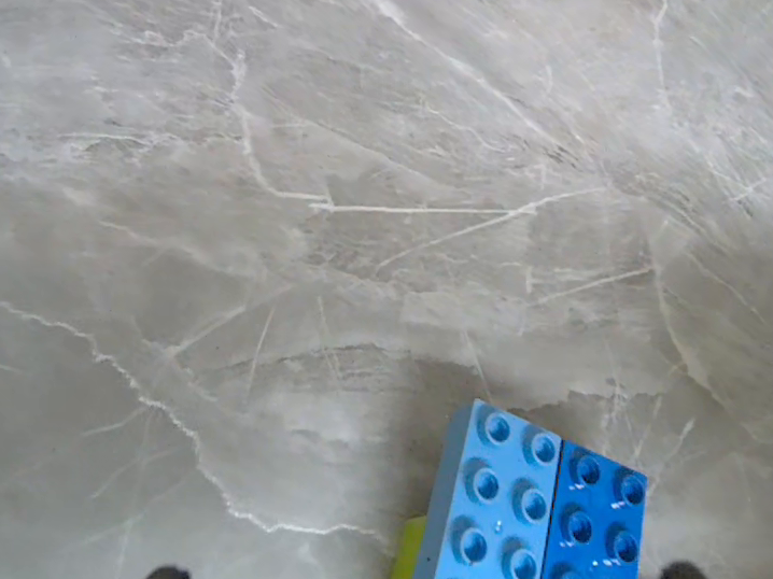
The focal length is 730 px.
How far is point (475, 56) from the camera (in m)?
0.333
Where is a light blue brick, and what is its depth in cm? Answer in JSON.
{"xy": [495, 483], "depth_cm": 21.2}
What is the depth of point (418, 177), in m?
0.295
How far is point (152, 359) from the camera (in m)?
0.231
